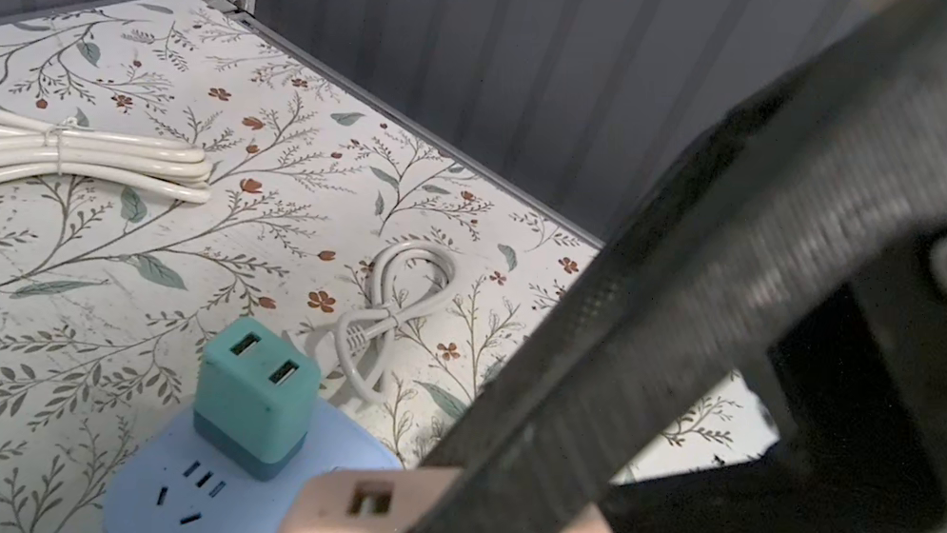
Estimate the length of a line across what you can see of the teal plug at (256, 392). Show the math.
Real size ~ 4.9 cm
Edge pixels: (216, 446), (291, 345)
Apparent size = sqrt((291 - 216)**2 + (446 - 345)**2) = 126 px
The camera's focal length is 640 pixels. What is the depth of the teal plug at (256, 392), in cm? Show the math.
Distance from the camera = focal length * real size / apparent size = 640 * 4.9 / 126 = 24.9 cm
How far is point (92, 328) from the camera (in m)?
0.31
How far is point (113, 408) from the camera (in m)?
0.29
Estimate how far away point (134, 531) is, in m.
0.23
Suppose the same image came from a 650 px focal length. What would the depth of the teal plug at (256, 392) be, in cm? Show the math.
Distance from the camera = focal length * real size / apparent size = 650 * 4.9 / 126 = 25.3 cm
